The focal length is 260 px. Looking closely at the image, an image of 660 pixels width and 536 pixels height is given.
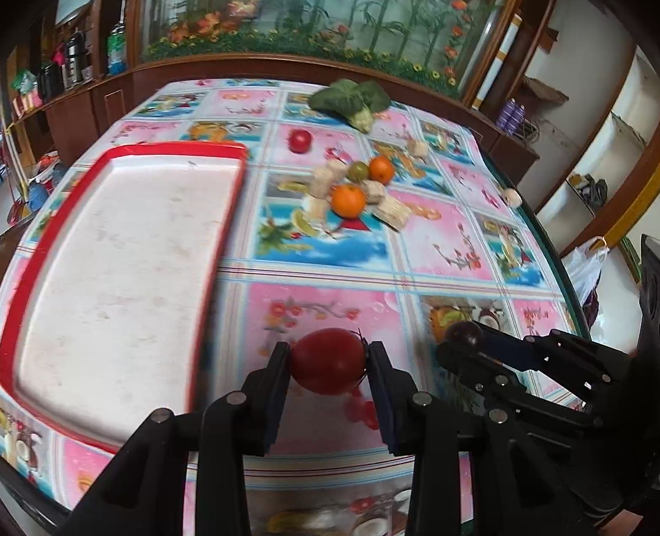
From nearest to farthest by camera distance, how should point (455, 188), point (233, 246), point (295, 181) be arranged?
point (233, 246)
point (295, 181)
point (455, 188)

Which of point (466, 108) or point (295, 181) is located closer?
point (295, 181)

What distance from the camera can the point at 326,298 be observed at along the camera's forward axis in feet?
0.65

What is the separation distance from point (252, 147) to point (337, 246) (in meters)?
0.19

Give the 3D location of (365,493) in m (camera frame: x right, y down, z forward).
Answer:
(0.023, 0.140, 0.115)

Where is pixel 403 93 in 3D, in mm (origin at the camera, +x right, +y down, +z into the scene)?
(362, -870, 1044)

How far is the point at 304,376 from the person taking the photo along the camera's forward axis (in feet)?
0.33

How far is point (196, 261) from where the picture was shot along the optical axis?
186 millimetres

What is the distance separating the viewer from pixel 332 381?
3.85 inches

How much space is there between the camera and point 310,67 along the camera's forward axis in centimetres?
92.6

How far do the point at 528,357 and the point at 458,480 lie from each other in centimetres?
11.9

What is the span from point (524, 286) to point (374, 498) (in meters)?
0.30

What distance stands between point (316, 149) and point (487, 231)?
0.864 feet

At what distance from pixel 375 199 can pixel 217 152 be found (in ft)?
0.59

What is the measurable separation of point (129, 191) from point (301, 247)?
207 mm

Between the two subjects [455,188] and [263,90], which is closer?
[455,188]

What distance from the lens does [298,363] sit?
0.10 metres

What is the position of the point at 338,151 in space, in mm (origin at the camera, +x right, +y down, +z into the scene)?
(12, -162, 336)

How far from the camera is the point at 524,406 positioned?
0.08m

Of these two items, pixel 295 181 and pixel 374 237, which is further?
pixel 295 181

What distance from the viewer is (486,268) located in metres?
0.27

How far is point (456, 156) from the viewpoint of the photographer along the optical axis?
0.46m

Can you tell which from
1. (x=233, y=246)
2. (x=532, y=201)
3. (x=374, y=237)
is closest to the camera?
(x=233, y=246)
